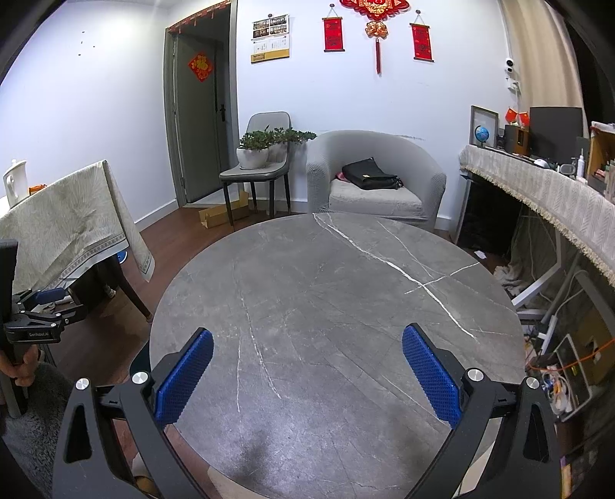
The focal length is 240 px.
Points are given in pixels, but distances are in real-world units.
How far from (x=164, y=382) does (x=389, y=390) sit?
0.172 meters

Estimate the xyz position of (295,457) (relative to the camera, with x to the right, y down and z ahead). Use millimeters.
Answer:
(-8, 141, 123)

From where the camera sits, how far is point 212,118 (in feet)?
7.441

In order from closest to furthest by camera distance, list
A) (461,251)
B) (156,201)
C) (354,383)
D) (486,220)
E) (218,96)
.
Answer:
(354,383), (461,251), (486,220), (156,201), (218,96)

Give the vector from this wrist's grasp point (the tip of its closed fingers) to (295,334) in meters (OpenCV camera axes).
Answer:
(-0.013, 0.039, 0.096)

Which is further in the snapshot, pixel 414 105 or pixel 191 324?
pixel 414 105

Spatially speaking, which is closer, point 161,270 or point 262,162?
point 161,270

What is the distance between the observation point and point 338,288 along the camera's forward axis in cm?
28.6

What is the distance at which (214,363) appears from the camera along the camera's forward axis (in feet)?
0.632

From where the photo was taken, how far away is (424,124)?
1282 millimetres

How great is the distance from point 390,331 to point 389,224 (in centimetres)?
27.2

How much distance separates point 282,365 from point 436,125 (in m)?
1.729

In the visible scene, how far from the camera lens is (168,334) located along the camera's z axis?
8.58 inches

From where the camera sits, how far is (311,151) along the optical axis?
111.5 centimetres

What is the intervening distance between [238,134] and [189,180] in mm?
922

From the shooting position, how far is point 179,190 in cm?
216.5

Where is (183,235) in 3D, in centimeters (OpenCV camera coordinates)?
(-94.4, -17.5, 162.5)

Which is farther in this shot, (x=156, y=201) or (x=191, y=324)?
(x=156, y=201)

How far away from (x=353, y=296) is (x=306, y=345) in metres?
0.088

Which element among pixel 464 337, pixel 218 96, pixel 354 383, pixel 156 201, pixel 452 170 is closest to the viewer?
pixel 354 383

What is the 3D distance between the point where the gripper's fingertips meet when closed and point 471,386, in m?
0.091

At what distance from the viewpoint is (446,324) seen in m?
0.222

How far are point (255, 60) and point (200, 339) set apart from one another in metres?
2.003

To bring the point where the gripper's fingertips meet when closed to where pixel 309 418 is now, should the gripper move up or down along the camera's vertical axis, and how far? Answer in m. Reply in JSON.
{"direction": "down", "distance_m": 0.086}

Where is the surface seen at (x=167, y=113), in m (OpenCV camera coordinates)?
(-1.383, -1.445, 1.698)

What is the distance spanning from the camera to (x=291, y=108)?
4.826 ft

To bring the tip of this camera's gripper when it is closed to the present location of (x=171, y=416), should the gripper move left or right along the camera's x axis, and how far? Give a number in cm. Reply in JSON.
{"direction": "left", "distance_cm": 4.9}
